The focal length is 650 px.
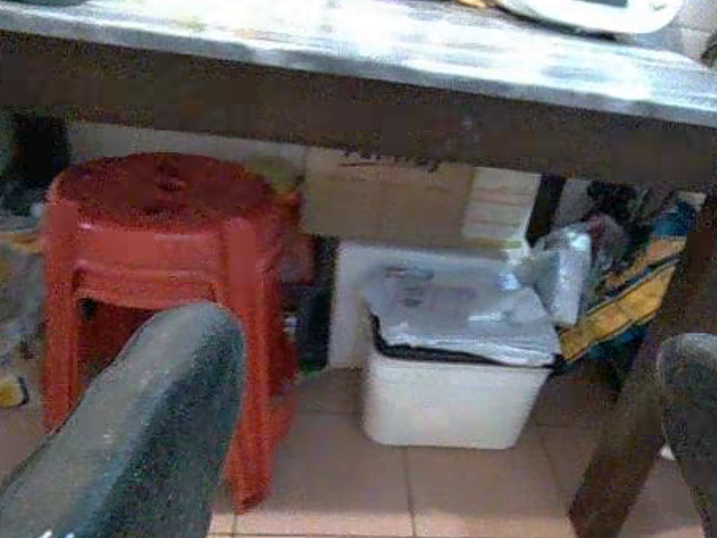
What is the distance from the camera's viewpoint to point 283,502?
3.310ft

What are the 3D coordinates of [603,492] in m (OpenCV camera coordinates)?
(0.369, 0.338, 0.925)

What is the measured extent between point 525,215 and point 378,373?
0.420 m

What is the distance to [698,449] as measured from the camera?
0.086 metres

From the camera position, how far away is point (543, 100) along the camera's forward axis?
59.7 centimetres

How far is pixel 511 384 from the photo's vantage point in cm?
103.5

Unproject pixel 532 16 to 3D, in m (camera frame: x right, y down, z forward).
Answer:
(0.260, -0.376, 0.962)

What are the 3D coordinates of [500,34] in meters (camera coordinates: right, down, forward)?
(0.178, -0.293, 0.807)

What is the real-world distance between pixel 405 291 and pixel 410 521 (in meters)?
0.373

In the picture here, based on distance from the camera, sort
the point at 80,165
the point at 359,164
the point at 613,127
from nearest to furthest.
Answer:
the point at 613,127 < the point at 80,165 < the point at 359,164

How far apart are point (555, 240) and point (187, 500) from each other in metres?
1.172

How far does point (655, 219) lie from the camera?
1103 millimetres

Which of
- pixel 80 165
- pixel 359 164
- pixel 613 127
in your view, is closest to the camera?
pixel 613 127

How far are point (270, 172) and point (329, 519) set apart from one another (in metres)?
0.571

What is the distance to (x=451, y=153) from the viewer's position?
63.1cm

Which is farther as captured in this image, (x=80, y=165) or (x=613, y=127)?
(x=80, y=165)

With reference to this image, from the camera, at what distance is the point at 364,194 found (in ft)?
3.690

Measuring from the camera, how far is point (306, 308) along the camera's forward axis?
123.5 cm

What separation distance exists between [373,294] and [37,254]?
0.513 m

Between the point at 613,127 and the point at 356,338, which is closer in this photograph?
the point at 613,127

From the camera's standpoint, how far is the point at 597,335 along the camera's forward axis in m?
1.116
